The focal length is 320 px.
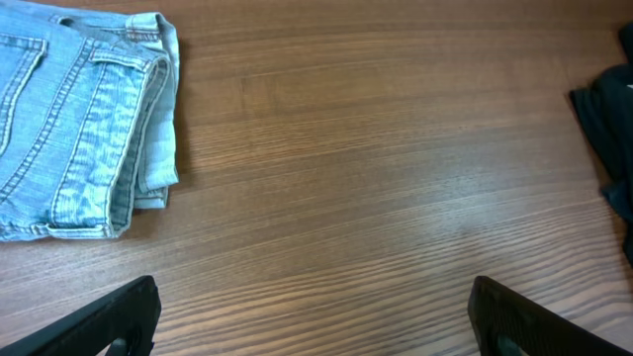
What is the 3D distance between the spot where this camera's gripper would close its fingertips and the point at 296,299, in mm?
234

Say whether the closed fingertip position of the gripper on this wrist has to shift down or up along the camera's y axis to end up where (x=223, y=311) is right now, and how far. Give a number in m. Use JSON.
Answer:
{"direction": "down", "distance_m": 0.089}

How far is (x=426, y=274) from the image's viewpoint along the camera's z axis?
0.349 metres

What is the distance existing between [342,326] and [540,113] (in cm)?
39.5

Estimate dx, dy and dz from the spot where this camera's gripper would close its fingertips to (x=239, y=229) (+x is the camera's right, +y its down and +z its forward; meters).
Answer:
(-0.076, 0.017, 0.222)

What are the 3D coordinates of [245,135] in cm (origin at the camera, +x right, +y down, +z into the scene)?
(-7.7, -4.6, 34.3)

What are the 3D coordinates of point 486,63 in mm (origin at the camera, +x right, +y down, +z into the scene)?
(236, -161, 446)

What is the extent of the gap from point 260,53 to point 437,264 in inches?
12.29

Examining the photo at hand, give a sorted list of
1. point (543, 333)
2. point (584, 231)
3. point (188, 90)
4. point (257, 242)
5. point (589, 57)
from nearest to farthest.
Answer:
point (543, 333) → point (257, 242) → point (188, 90) → point (584, 231) → point (589, 57)

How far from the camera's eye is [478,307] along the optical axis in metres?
0.091

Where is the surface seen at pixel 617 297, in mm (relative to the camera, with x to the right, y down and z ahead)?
(374, 148, 397)

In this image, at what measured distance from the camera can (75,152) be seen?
9.93 inches

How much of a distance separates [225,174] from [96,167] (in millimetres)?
111

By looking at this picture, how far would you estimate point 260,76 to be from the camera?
36.4 cm

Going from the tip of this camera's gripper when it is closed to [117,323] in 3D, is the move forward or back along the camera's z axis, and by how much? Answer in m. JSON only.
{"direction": "back", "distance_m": 0.020}

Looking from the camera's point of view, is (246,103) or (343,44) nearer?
(246,103)

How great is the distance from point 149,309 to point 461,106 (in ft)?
1.388

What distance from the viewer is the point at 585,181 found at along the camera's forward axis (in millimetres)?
432

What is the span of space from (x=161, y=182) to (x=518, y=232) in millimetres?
403

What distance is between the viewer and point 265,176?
1.104 feet

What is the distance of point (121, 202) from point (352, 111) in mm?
254

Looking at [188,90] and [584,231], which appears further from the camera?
[584,231]

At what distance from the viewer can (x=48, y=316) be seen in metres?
0.266

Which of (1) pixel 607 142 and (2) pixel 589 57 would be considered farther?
(2) pixel 589 57

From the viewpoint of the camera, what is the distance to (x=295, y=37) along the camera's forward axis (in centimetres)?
38.7

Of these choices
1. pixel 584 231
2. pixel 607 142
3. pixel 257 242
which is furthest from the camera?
pixel 607 142

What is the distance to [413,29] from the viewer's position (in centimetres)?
43.2
